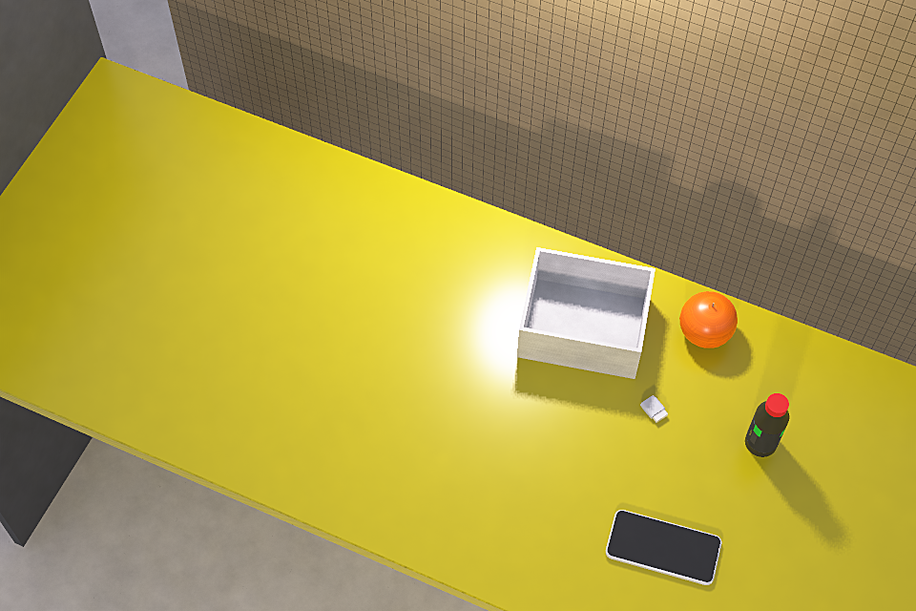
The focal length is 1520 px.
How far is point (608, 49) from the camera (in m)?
2.286
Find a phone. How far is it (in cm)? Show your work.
Location: (663, 547)
Edge pixels: (610, 532), (716, 561)
Apparent size = √((716 - 610)² + (561 - 532)²) = 110 px
True size ≈ 14.8 cm
Distance from the camera = focal length · true size / apparent size = 1520 · 14.8 / 110 = 204.5 cm
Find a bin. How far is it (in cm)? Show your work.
Location: (585, 312)
Edge pixels: (525, 302), (645, 323)
Apparent size = √((645 - 525)² + (323 - 302)²) = 122 px
True size ≈ 18.2 cm
Distance from the camera = focal length · true size / apparent size = 1520 · 18.2 / 122 = 226.8 cm
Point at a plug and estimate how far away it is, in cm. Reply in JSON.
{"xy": [654, 409], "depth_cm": 217.2}
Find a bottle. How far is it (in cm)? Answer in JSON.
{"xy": [768, 426], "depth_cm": 206.9}
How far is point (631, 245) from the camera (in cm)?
269.9
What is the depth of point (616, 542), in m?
2.075
